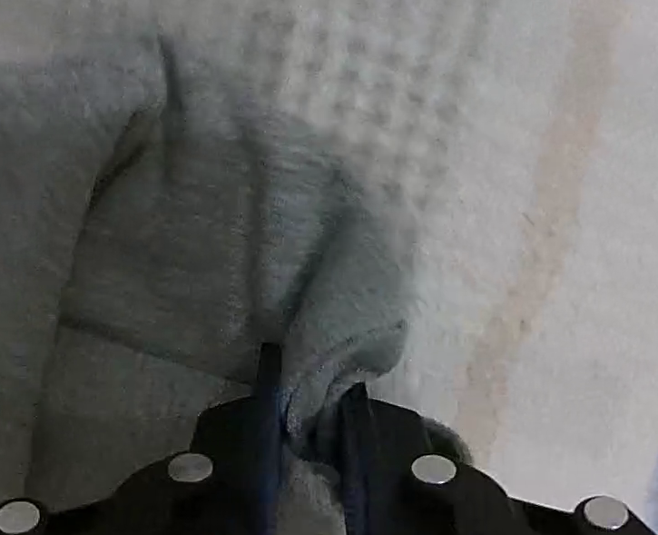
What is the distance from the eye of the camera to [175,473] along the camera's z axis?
8.0 centimetres

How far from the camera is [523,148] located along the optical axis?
0.391 ft

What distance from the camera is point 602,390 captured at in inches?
5.43

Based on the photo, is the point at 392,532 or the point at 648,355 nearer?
the point at 392,532

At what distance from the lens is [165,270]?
116 mm

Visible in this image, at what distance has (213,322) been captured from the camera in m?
0.118

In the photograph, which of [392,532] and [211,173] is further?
[211,173]

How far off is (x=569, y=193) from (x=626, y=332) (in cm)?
4.3

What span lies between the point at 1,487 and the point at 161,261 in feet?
0.240

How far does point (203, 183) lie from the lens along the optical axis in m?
0.114

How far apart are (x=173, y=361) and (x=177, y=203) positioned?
0.114 feet

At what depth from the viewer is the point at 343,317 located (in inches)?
4.39

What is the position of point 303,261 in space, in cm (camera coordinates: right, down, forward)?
(-0.5, -0.1, 11.8)

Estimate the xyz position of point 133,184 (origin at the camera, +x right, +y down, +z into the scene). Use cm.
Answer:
(-4.1, -1.7, 11.3)

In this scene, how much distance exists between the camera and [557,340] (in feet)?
0.434

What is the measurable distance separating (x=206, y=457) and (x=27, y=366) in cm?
5.6

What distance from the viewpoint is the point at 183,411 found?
0.393 feet

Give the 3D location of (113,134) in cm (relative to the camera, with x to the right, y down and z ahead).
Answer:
(-4.4, -2.7, 10.7)

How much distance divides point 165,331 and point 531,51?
102mm

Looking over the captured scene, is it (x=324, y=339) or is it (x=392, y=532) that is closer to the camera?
(x=392, y=532)

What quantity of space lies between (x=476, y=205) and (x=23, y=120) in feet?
0.331
